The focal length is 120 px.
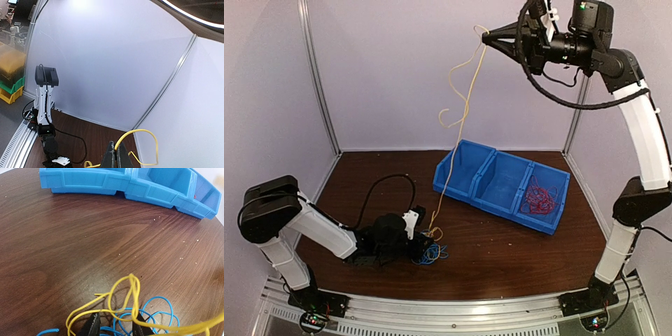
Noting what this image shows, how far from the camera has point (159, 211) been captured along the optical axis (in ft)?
0.78

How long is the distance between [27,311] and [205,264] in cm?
30.3

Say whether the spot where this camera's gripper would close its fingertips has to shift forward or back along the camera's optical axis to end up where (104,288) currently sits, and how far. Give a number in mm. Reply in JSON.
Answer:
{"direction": "forward", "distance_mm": 35}

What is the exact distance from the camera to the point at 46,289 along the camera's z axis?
11.0 cm

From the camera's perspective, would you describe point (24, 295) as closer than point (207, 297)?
Yes

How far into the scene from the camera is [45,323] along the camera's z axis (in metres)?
0.09

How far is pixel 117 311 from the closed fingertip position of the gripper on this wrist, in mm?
27

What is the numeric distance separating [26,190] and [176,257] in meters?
0.33

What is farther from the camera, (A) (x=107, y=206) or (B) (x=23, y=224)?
(A) (x=107, y=206)

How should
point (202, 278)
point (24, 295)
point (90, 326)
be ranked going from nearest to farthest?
point (90, 326)
point (24, 295)
point (202, 278)

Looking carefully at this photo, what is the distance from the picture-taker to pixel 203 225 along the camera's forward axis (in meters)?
0.29

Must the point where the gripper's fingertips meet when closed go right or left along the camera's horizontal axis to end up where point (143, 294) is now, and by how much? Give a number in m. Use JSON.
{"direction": "right", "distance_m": 0.033}

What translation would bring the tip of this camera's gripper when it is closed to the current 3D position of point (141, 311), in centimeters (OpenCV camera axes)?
(3.0, 1.2, 3.1)

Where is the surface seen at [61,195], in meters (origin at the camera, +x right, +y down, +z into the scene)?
(-0.102, -0.115, 0.190)

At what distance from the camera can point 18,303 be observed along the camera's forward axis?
0.09 meters

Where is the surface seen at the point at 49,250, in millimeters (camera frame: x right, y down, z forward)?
(-83, -7, 133)

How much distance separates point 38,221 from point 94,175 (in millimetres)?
115

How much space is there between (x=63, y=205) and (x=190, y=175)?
273 millimetres

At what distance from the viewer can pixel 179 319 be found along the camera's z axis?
12.8 cm

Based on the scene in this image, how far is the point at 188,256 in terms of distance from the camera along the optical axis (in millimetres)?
192

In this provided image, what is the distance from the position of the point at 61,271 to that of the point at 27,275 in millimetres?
44

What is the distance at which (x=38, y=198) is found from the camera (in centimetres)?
17.4

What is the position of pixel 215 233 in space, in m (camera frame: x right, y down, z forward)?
(0.344, -0.074, 0.296)

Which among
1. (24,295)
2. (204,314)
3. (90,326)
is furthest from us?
(204,314)

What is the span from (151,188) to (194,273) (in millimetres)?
175

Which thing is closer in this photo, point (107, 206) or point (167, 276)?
point (167, 276)

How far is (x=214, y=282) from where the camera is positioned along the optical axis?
181 millimetres
